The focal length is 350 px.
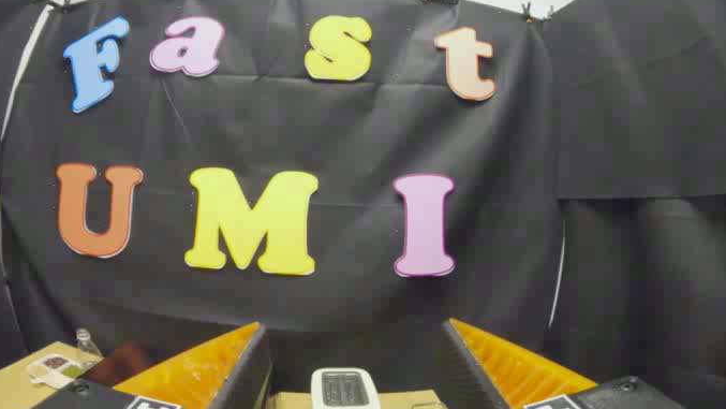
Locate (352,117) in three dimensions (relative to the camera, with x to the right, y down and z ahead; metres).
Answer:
(-0.027, -0.269, 0.915)

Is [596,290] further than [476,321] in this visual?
No

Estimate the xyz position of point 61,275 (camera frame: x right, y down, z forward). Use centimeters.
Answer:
(-84.9, 24.2, 67.3)

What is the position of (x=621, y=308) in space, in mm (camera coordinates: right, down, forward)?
(644, 295, 632)

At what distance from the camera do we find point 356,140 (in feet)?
2.992

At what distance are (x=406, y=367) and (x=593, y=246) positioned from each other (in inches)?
25.46

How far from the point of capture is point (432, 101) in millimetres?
931

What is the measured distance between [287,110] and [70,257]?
31.49 inches

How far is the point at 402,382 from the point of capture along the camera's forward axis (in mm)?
883

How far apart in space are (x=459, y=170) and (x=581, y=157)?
0.371 metres

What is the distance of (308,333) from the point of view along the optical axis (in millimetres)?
858

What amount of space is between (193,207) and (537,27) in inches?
52.29

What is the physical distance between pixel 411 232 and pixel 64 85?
115.9cm

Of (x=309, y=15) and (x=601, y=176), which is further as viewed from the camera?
(x=309, y=15)

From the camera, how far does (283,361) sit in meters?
0.838

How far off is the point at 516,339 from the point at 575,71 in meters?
0.941

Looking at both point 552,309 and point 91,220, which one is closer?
point 91,220

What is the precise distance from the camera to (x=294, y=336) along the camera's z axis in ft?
2.792

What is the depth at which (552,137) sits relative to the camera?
95.4 centimetres

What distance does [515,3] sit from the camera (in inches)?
39.41

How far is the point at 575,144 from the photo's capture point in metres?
0.854
